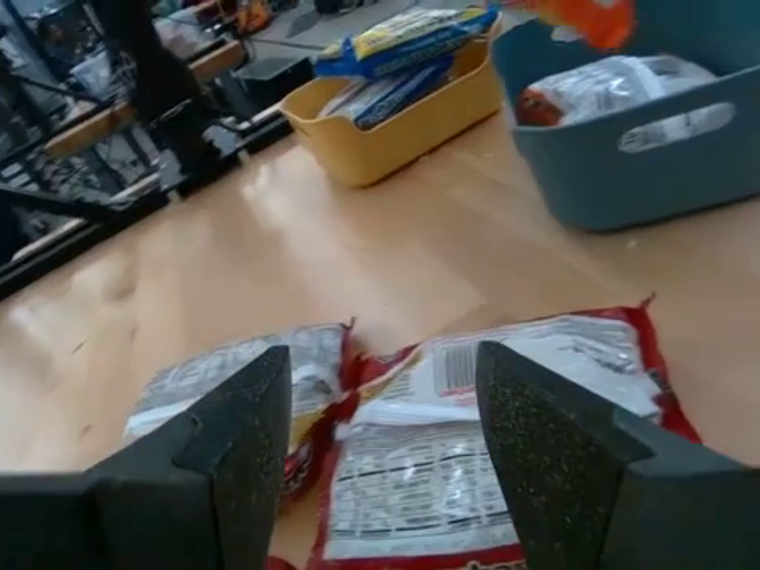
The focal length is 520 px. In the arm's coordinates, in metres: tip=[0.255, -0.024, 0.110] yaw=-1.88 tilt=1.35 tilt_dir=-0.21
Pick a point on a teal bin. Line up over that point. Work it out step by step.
Teal bin: pixel (653, 117)
Going straight down, the gripper lands: below the picture
Error right in the picture ≈ 0.130 m
Error up in the picture ≈ 0.164 m
Picture right, in the arm's axes = (cos(yaw), sin(yaw)) = (cos(-1.88), sin(-1.88)) = (-0.304, -0.953)
Picture up, in the arm's axes = (-sin(yaw), cos(yaw)) = (0.953, -0.304)
Move = error right × picture right + error up × picture up = 0.130 × (-0.304, -0.953) + 0.164 × (0.953, -0.304) = (0.117, -0.174) m
Goal = tip + move = (0.255, -0.024) + (0.117, -0.174) = (0.372, -0.198) m
Distance to move = √(0.117² + (-0.174)²) = 0.210 m
Lined up before the move (within 0.02 m)? 0.210 ≥ 0.02, so no
